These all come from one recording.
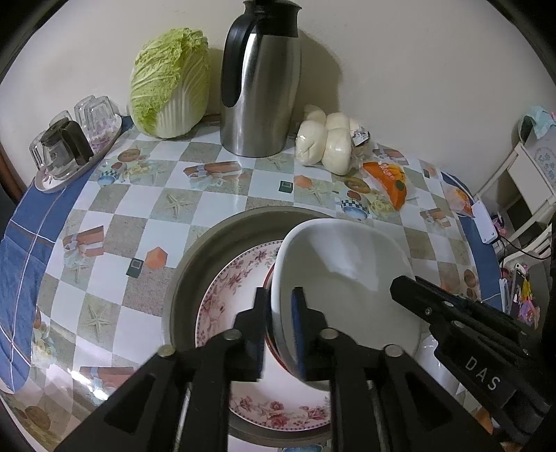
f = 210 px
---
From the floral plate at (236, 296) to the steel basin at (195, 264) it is 4.9 centimetres.
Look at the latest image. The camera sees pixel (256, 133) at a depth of 31.5 centimetres.
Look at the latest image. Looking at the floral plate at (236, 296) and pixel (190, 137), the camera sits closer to the floral plate at (236, 296).
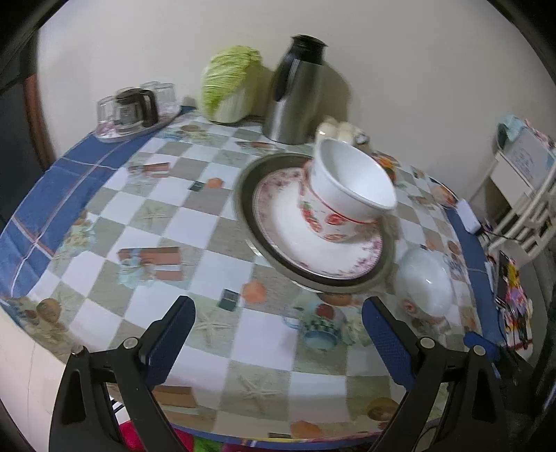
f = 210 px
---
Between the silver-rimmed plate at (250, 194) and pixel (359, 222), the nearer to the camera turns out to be pixel (359, 222).
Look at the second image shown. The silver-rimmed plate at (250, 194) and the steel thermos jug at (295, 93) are 30.9 centimetres apart.
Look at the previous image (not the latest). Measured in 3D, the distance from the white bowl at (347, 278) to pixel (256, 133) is 26.8 centimetres.
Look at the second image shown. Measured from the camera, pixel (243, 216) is 22.8 centimetres away.
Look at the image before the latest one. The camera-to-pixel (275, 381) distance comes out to 16.3 centimetres.
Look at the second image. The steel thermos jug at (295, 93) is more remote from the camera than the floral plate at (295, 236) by 12.4 centimetres.
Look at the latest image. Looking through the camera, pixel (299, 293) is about 25.6 centimetres away.
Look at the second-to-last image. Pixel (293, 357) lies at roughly 8.9 centimetres from the camera.
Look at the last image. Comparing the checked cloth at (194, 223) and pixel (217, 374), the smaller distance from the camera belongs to pixel (217, 374).
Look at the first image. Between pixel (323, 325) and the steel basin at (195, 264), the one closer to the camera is pixel (323, 325).
